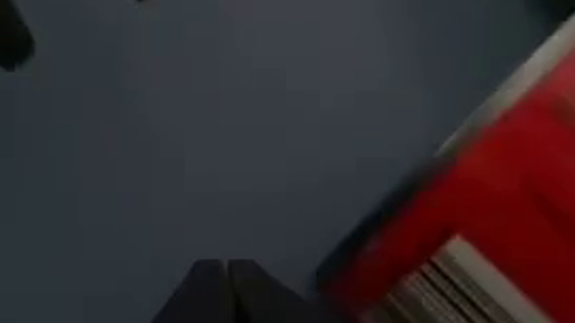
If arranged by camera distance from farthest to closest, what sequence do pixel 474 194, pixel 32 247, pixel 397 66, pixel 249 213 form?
pixel 397 66 → pixel 249 213 → pixel 32 247 → pixel 474 194

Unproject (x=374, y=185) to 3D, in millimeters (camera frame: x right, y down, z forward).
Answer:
(20, 6, 176)

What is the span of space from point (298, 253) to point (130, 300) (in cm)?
4.0

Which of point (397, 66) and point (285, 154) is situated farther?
point (397, 66)

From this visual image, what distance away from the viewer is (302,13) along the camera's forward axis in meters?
0.203

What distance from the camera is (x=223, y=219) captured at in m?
0.159

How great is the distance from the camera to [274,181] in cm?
16.8

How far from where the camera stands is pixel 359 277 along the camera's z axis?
0.109 meters

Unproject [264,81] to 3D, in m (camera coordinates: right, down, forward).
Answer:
(-0.007, -0.021, 0.185)

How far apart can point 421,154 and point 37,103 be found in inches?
3.87

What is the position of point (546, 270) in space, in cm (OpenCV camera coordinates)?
(3.2, 1.4, 9.3)

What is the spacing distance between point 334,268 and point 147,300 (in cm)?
4.8

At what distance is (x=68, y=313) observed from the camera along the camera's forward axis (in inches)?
5.34

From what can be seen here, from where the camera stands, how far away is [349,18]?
0.208 m

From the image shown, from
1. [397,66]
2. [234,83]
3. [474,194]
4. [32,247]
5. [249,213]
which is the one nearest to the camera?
[474,194]

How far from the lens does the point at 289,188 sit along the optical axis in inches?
6.65

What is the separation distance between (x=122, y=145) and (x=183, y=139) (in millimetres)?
15

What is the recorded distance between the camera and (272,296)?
0.089 metres

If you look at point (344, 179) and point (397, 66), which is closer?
point (344, 179)

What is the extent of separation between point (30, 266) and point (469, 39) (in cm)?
14.4

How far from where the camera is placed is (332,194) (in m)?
0.171

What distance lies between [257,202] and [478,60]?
8.7 centimetres

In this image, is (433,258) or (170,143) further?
(170,143)
